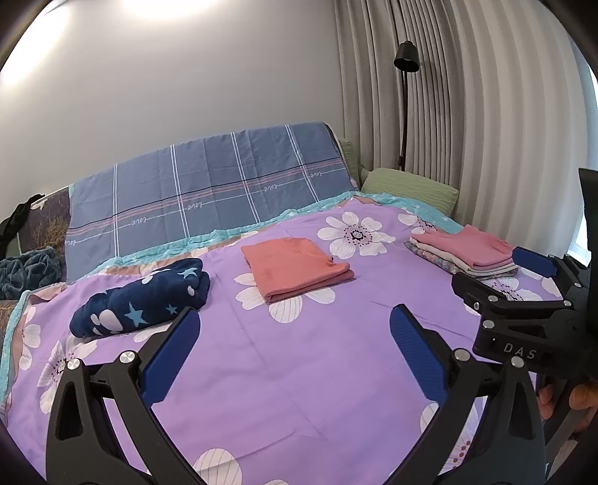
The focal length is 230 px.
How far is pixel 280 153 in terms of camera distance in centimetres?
111.4

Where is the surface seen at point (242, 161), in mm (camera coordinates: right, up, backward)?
(-256, 385, -1033)

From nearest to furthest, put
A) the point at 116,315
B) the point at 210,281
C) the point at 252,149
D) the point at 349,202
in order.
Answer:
the point at 116,315, the point at 210,281, the point at 349,202, the point at 252,149

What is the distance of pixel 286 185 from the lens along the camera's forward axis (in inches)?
42.77

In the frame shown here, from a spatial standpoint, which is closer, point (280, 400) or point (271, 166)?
point (280, 400)

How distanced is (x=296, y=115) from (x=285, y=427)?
1.493 metres

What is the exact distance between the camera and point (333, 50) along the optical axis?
1.220 metres

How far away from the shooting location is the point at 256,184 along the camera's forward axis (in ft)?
3.407

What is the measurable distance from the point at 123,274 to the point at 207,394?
1.917 feet

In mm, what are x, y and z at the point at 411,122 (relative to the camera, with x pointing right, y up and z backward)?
(633, 659, -1029)

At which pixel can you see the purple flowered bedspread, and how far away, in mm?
[299,373], 282 mm

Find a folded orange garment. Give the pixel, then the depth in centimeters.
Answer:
(295, 269), 49.3 centimeters

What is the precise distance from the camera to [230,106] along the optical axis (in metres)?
1.089

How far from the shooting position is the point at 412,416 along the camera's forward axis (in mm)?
196

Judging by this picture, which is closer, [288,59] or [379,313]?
[379,313]

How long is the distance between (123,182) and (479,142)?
1674 mm

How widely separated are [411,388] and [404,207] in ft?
2.544

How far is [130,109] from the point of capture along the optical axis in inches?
32.47

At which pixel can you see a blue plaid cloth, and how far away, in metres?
[209,194], 0.931 metres

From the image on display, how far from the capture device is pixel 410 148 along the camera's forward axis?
1.103m
